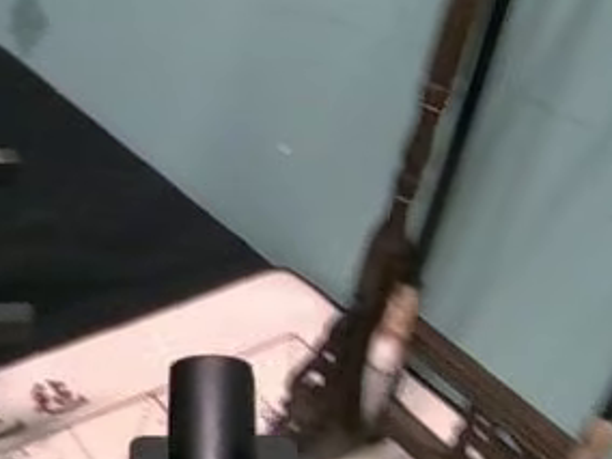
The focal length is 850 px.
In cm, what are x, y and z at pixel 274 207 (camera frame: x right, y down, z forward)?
(-2.2, -1.5, 56.2)

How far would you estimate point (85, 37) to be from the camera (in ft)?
2.203

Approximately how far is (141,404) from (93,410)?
2.5 cm

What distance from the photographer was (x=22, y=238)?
52.9 centimetres

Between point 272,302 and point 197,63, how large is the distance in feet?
0.582

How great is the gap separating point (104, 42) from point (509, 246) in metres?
0.366

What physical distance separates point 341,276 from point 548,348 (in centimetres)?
13.6

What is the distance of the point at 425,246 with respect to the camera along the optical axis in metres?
0.331

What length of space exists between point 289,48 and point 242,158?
9.0 centimetres

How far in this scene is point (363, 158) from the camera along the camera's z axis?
499 mm

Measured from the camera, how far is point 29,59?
743 millimetres

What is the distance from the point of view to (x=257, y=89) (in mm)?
545

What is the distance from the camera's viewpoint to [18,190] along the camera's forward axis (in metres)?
0.572

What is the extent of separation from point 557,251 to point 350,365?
0.397ft

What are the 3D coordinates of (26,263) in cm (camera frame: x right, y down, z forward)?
(-17.3, 2.2, 50.9)

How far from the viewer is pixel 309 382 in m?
0.384

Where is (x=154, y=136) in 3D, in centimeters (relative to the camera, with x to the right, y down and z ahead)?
(-11.6, -7.1, 63.7)

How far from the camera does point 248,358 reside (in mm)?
481
